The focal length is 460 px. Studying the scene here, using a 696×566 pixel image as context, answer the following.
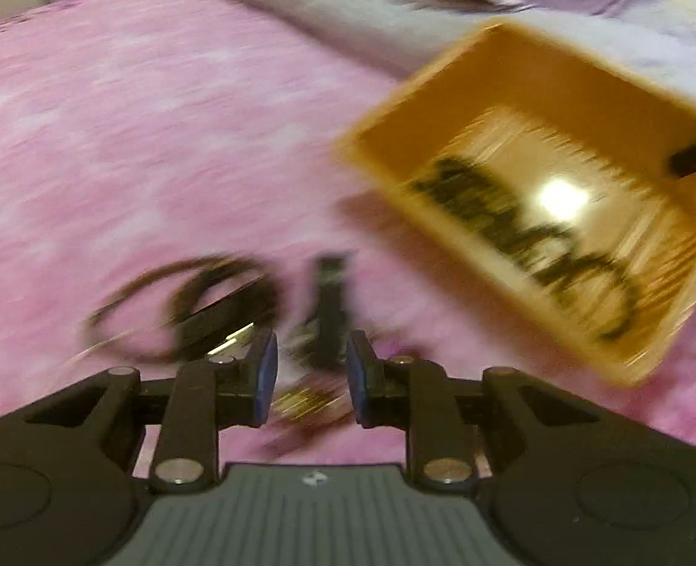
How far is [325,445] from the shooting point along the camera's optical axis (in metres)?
0.210

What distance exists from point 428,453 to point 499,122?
1.231 feet

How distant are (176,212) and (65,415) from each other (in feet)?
0.940

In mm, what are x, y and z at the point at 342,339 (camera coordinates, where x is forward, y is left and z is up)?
(242, 3, -30)

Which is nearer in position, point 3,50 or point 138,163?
point 138,163

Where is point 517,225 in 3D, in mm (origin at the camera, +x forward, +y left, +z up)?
(324, -127, 40)

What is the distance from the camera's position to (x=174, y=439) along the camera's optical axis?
6.9 cm

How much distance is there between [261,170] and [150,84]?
269 mm

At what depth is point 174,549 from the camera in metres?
0.047

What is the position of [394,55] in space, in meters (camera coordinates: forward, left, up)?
(0.525, -0.063, 0.285)

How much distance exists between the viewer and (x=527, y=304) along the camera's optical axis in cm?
23.7

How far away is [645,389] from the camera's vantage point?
0.237 m

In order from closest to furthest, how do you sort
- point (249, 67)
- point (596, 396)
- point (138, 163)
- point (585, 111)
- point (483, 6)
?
point (596, 396), point (585, 111), point (138, 163), point (483, 6), point (249, 67)

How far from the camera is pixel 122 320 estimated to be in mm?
253

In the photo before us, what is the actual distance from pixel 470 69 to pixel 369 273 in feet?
0.673

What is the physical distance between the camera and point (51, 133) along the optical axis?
41.9cm

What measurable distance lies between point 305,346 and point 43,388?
0.151m

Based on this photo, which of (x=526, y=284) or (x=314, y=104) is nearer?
(x=526, y=284)

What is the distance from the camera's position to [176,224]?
328 millimetres

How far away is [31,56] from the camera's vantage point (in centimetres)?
59.2

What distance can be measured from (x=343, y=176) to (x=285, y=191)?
0.055 meters

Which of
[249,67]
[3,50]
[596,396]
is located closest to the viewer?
[596,396]

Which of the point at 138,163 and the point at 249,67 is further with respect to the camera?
the point at 249,67
